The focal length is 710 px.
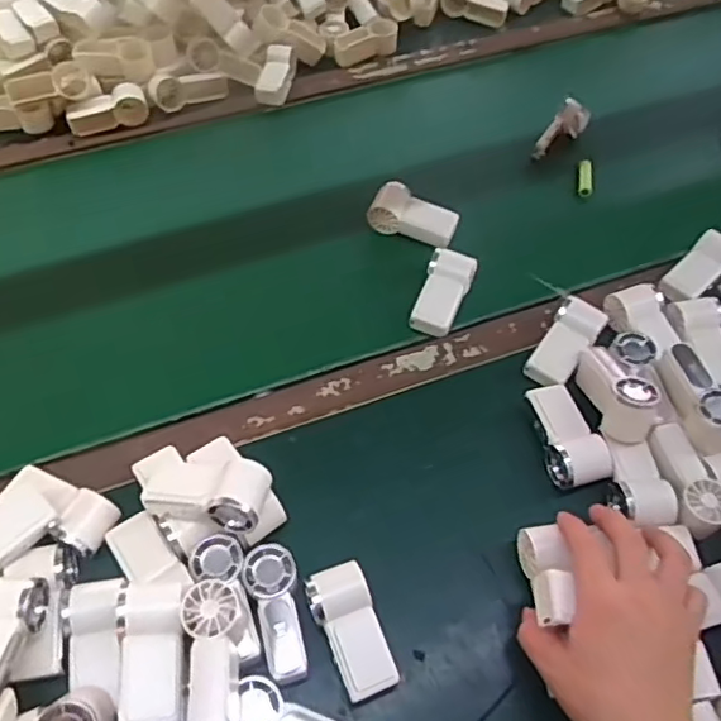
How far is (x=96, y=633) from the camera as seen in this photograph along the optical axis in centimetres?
50.7

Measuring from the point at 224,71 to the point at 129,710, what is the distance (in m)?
0.688

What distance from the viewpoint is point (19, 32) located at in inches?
31.38

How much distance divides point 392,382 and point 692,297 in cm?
30.3

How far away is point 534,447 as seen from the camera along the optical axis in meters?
0.615

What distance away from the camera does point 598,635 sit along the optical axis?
0.465 meters

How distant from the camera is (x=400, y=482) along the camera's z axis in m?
0.611

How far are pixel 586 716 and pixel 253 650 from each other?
226 millimetres

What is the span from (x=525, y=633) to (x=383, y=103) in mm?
619

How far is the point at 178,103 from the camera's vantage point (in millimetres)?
846

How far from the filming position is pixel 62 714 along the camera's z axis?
44.5 cm

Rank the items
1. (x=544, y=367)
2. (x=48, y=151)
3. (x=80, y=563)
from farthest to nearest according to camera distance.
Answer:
1. (x=48, y=151)
2. (x=544, y=367)
3. (x=80, y=563)

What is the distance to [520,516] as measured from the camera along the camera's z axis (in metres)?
0.584

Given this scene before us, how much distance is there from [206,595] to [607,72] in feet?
3.021

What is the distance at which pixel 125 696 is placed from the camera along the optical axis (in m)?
0.451

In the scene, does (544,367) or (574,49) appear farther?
(574,49)

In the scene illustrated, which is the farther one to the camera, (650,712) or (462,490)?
(462,490)

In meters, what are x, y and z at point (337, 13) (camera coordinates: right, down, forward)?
(-0.030, -0.439, 0.894)

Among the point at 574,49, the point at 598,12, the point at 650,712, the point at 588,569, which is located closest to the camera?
the point at 650,712

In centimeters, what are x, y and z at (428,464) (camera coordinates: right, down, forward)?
(5.9, 9.1, 61.9)

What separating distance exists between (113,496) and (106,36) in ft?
1.825

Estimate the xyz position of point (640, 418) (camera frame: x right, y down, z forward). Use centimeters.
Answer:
(23.9, 4.9, 60.3)

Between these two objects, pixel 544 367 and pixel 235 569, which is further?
pixel 544 367
